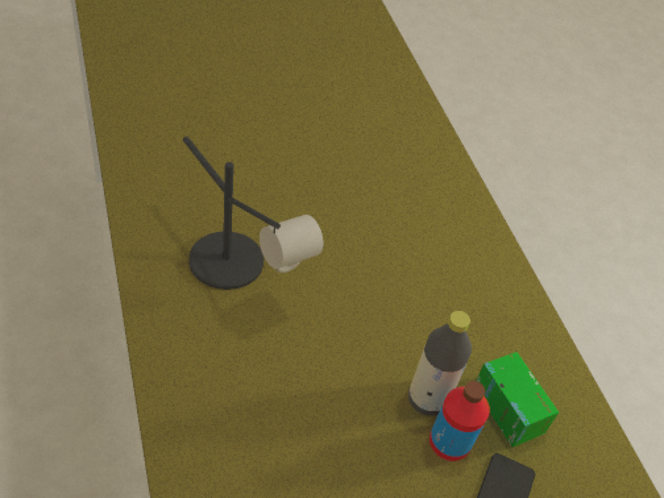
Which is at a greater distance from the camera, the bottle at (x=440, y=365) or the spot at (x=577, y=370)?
the spot at (x=577, y=370)
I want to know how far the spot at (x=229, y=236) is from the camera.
about 4.5 ft
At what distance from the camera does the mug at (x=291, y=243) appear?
about 4.0 ft
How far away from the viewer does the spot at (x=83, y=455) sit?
about 6.4 ft
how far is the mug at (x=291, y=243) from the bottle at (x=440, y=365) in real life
about 1.0 ft
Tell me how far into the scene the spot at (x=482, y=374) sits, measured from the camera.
about 4.2 ft
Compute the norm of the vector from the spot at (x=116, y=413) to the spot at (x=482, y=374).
about 3.6 ft
